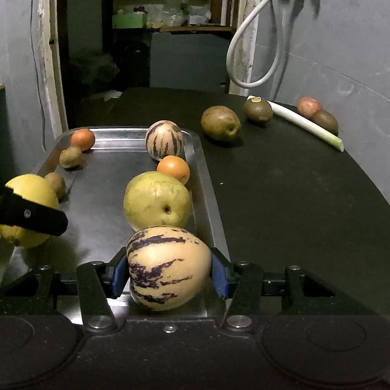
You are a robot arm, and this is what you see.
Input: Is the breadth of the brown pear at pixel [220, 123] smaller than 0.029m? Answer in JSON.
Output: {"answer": false}
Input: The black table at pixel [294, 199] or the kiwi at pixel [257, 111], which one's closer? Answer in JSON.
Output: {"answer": "black table"}
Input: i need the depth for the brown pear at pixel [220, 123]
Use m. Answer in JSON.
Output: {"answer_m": 0.322}
